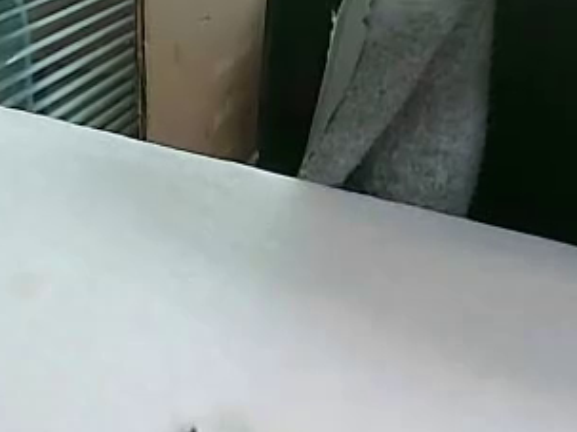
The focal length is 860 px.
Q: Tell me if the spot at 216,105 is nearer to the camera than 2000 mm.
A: Yep.
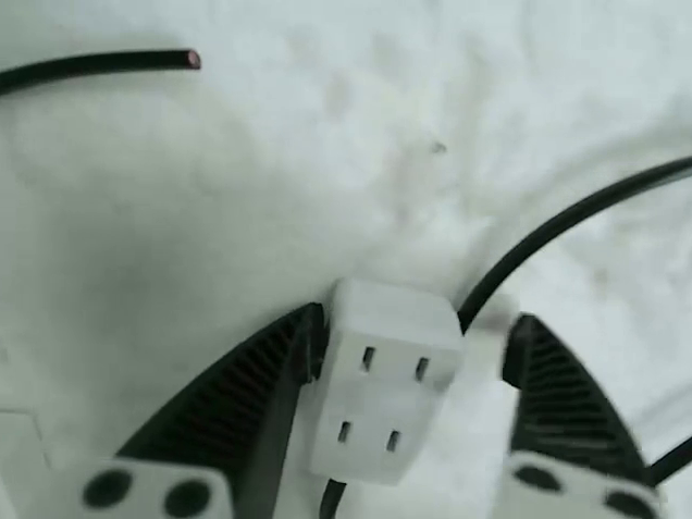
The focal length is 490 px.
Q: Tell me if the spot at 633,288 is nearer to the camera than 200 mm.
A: Yep.
